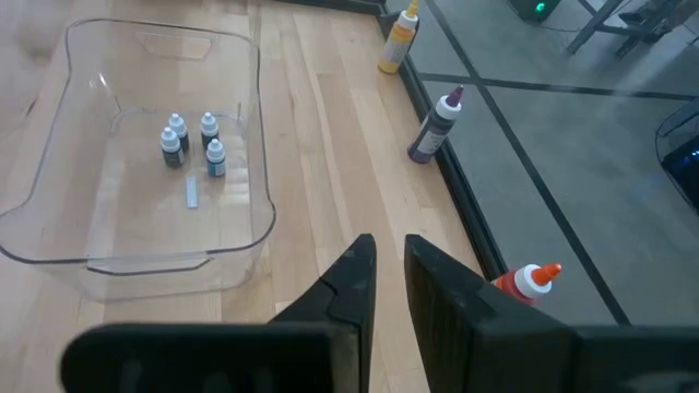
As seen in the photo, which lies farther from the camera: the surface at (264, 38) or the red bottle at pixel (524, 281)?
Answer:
the surface at (264, 38)
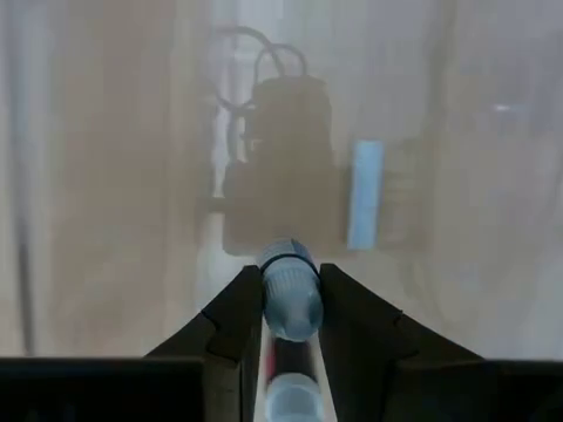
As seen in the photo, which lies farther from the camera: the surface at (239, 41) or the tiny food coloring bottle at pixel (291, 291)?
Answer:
the surface at (239, 41)
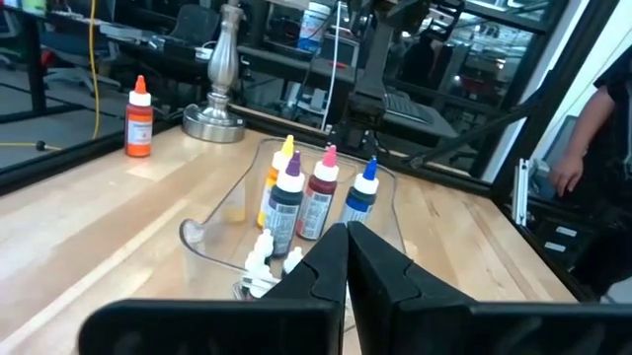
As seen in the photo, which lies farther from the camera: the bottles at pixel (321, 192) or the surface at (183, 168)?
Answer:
the surface at (183, 168)
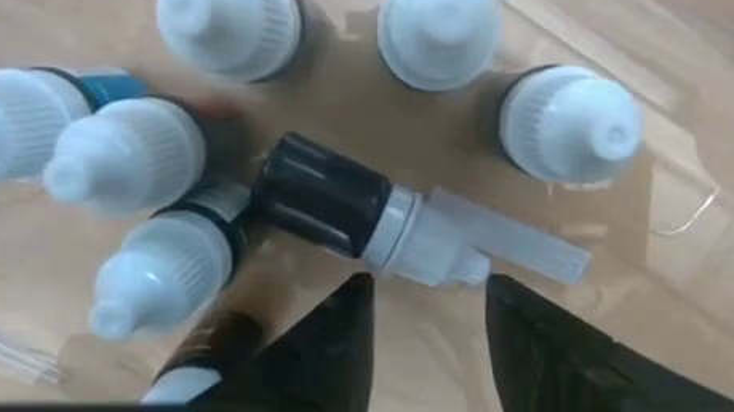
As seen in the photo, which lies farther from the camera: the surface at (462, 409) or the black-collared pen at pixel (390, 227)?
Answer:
the surface at (462, 409)
